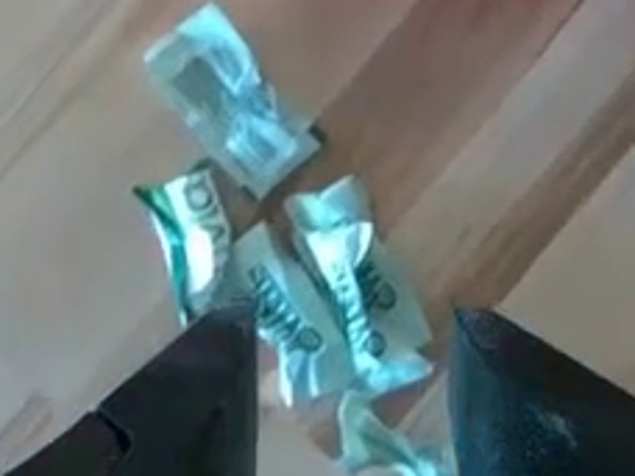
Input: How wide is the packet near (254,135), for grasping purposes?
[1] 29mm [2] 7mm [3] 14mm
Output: 1
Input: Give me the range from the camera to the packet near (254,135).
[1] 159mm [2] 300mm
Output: 2
